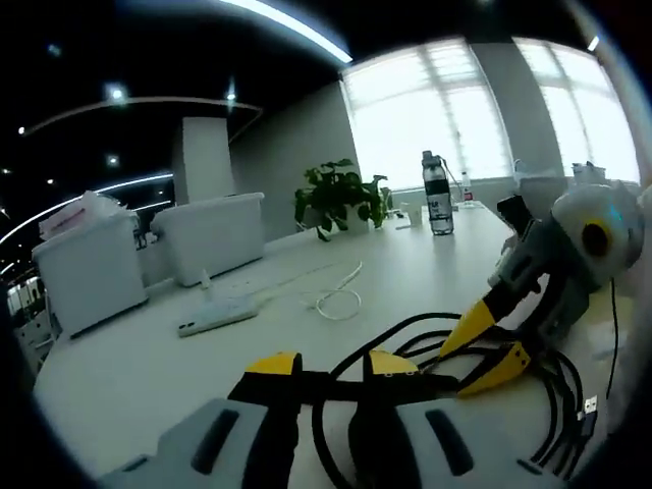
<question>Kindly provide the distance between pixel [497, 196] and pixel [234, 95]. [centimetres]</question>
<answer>332.2</answer>
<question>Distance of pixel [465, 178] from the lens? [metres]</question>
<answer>1.174</answer>
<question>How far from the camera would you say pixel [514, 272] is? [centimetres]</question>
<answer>11.0</answer>
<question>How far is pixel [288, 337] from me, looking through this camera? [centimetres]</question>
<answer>23.6</answer>
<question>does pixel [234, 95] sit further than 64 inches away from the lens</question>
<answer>yes</answer>
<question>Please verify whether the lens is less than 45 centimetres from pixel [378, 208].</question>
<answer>no</answer>
